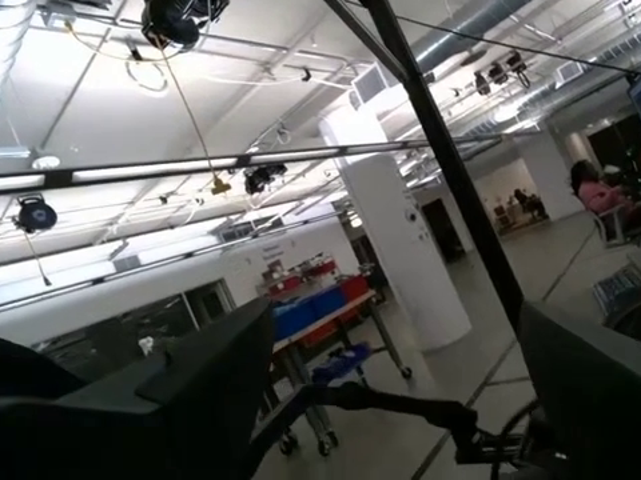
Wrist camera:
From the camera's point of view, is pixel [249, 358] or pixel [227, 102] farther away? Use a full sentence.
Comparing pixel [227, 102] with pixel [249, 358], the object at greater depth is pixel [227, 102].
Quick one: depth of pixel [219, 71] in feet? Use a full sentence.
Pixel [219, 71] sits 11.8 feet from the camera.
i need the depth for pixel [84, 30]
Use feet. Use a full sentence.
The estimated depth of pixel [84, 30] from the camera is 8.8 feet.
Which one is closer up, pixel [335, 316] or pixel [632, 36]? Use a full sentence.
In the comparison between pixel [335, 316] and pixel [632, 36], the closer to the camera is pixel [335, 316].
